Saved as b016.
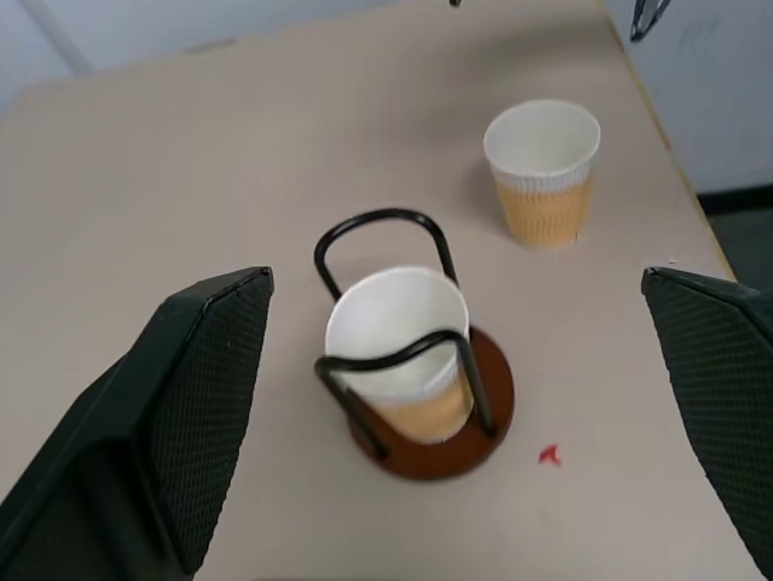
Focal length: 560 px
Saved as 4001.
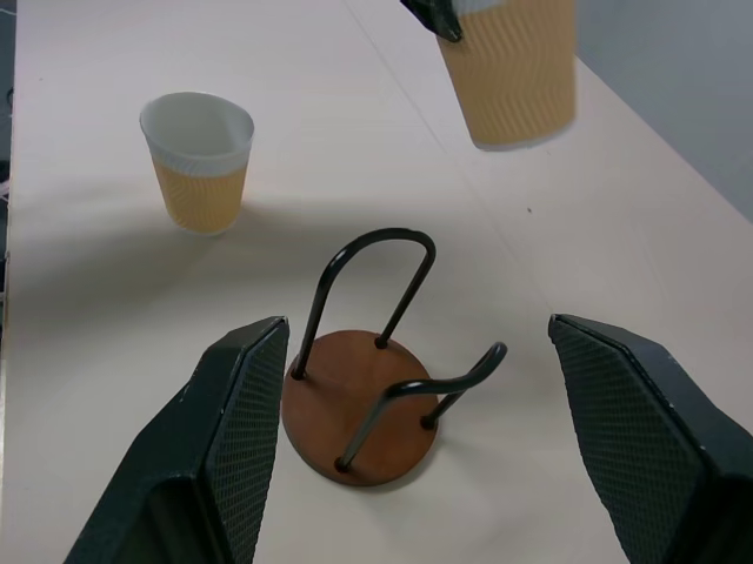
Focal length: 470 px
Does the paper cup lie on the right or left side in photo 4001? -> left
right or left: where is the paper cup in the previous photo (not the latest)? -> right
